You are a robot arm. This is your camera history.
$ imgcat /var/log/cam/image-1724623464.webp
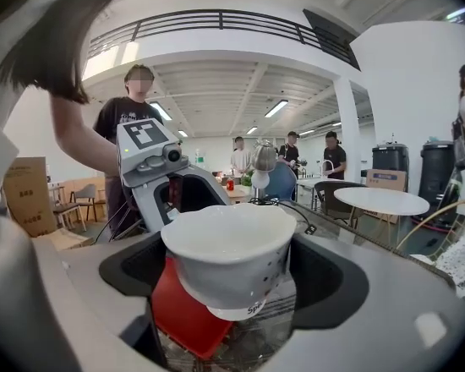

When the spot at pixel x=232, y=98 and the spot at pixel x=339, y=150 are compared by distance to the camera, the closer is the spot at pixel x=339, y=150.
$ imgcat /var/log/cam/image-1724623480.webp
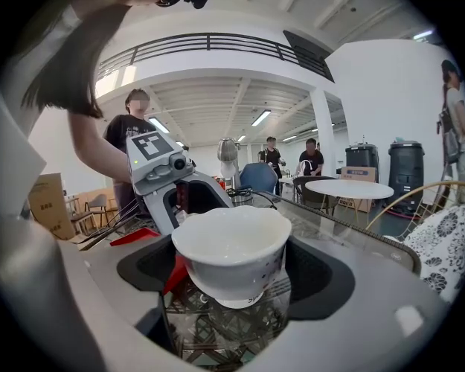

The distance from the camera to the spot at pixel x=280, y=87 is 2.00 m.
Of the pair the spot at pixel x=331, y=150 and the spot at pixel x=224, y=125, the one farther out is the spot at pixel x=224, y=125.
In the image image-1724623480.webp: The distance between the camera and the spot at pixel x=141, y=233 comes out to 0.23 m.
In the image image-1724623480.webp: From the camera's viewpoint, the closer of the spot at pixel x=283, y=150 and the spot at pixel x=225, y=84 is the spot at pixel x=225, y=84.
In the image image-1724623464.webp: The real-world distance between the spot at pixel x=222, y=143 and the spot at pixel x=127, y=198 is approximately 5.75 m.
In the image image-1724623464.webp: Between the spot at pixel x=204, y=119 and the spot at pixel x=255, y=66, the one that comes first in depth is the spot at pixel x=255, y=66.
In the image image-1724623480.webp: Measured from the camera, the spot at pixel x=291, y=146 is 4.99 m away.
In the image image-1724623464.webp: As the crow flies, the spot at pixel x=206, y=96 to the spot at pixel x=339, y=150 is 3.17 m.
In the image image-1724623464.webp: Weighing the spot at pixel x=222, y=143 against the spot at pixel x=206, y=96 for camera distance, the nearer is the spot at pixel x=206, y=96.
